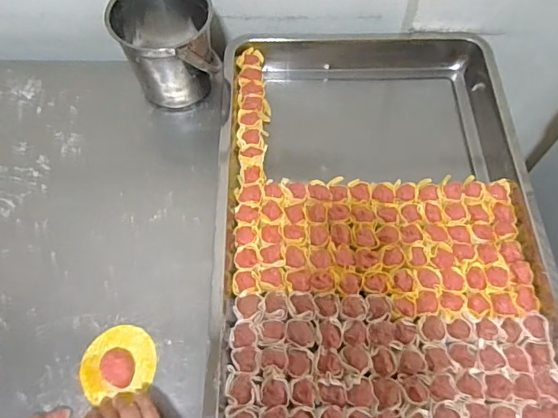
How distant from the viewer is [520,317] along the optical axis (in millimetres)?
535

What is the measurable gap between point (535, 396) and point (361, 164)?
0.345 metres

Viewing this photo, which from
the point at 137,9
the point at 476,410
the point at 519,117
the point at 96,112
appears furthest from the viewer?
the point at 519,117

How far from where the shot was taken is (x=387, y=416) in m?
0.493

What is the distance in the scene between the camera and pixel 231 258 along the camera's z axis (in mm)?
574

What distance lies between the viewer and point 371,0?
693 mm

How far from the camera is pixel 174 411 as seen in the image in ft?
1.751

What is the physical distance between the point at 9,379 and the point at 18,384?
1.2 cm

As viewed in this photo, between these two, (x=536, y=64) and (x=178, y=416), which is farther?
(x=536, y=64)

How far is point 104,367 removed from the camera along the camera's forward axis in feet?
1.716

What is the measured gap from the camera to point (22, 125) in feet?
2.288

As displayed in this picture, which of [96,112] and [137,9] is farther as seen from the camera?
[96,112]

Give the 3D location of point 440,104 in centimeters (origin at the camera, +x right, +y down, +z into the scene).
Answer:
(24.4, -15.8, 71.7)

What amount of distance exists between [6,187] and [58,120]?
0.121m

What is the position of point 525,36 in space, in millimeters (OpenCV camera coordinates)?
(371, -261, 708)

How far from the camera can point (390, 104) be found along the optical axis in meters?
0.729

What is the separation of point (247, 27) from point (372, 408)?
1.820ft

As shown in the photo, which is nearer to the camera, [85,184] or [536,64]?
[85,184]

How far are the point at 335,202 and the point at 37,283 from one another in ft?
1.229

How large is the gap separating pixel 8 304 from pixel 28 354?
2.72 inches

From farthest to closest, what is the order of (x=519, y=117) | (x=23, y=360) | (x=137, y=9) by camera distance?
1. (x=519, y=117)
2. (x=137, y=9)
3. (x=23, y=360)

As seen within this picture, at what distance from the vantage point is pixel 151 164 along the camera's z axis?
26.36 inches

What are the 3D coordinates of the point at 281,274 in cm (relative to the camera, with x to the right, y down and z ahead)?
(0.3, 7.6, 56.4)
